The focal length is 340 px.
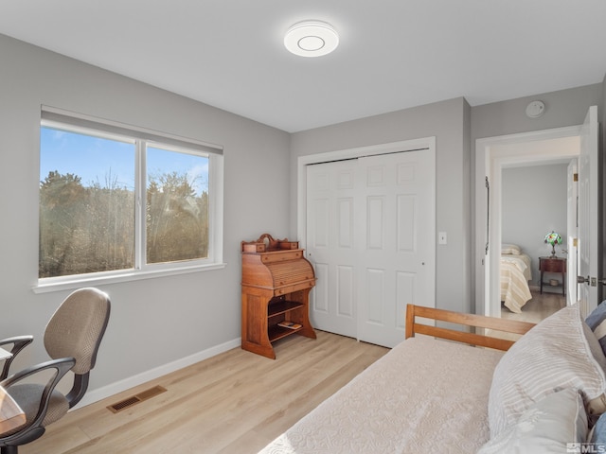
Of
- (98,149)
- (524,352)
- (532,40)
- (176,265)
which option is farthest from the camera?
(176,265)

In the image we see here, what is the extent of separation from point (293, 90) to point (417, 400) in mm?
2499

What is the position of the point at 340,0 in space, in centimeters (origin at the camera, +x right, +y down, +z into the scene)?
(19, -117, 175)

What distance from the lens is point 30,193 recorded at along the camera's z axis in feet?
7.30

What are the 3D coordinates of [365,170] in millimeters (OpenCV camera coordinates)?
(696, -623, 3750)

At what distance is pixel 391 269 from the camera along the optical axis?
360cm

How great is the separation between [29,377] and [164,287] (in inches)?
42.1

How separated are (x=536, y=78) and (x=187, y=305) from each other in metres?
3.52

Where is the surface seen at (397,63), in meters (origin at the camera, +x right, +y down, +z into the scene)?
(0.68, -1.17, 2.44)

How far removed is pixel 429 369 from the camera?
171 centimetres

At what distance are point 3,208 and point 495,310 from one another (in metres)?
4.73

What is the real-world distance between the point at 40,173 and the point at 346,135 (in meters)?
2.82

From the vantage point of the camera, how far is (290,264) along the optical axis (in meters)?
3.74

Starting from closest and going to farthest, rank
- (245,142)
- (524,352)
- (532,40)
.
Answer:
(524,352), (532,40), (245,142)

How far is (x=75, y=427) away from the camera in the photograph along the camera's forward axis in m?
2.19

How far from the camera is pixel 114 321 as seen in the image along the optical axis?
2635 mm

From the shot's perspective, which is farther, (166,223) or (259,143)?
(259,143)

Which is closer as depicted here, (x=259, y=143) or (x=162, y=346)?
(x=162, y=346)

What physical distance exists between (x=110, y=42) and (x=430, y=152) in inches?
108

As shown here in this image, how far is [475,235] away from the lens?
10.8ft

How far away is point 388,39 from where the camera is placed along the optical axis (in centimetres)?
211

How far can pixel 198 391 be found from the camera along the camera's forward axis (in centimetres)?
268

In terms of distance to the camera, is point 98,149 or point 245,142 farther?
point 245,142
